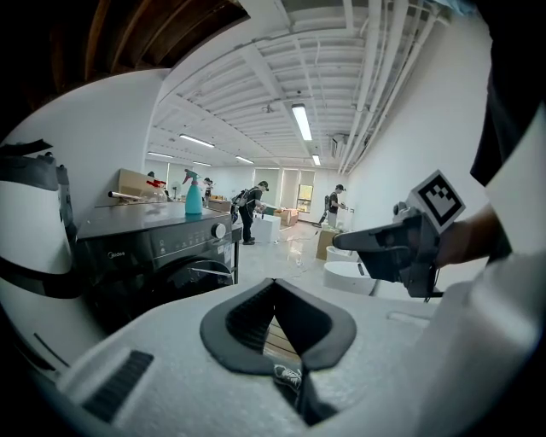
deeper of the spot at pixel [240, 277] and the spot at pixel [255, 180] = the spot at pixel [255, 180]
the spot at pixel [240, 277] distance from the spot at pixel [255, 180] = 425cm
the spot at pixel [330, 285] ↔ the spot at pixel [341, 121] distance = 291cm
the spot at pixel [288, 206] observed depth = 517cm
